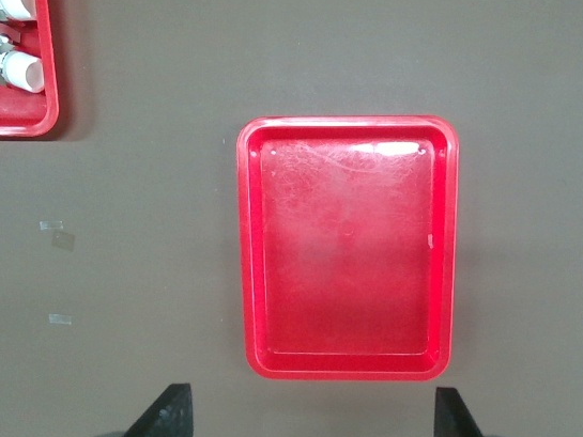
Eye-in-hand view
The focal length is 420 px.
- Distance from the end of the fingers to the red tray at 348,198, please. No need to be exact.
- Approx. 39 cm
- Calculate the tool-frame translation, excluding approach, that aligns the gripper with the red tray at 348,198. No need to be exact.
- Right: 2 cm; up: 8 cm
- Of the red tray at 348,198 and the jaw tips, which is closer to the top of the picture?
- The red tray at 348,198
